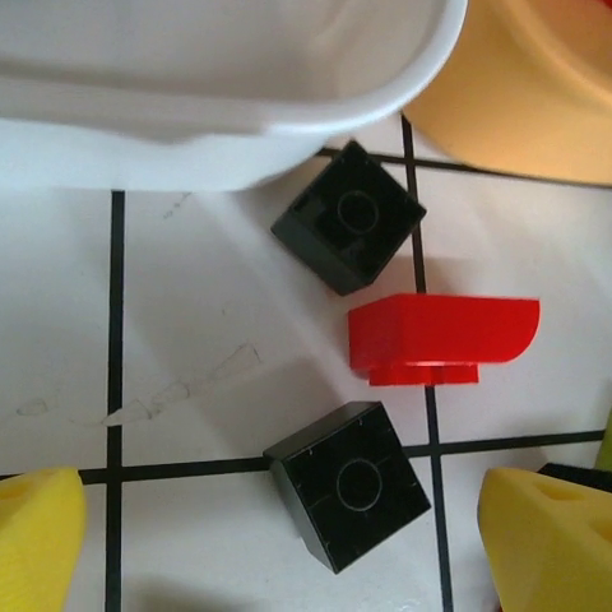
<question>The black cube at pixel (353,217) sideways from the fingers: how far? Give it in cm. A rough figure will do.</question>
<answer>right: 2</answer>
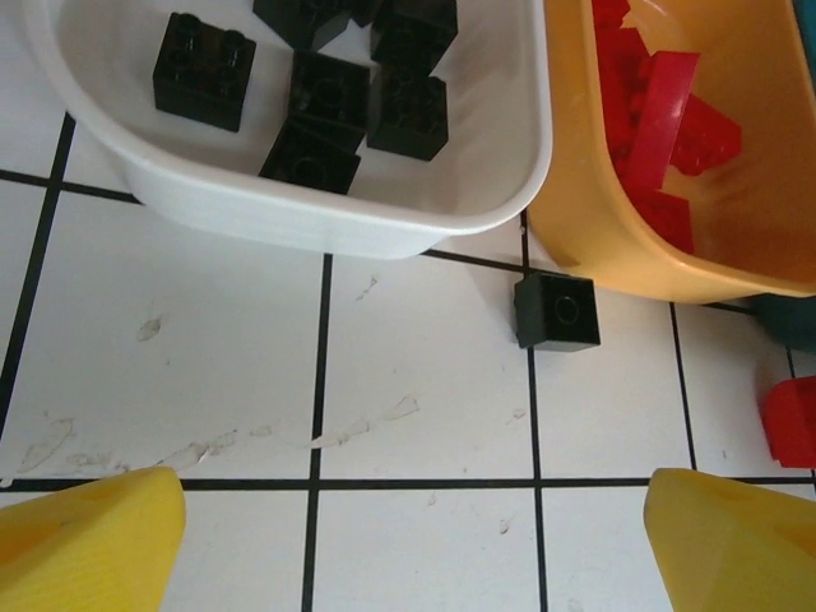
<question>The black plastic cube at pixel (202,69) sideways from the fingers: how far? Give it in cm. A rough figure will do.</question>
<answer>left: 8</answer>
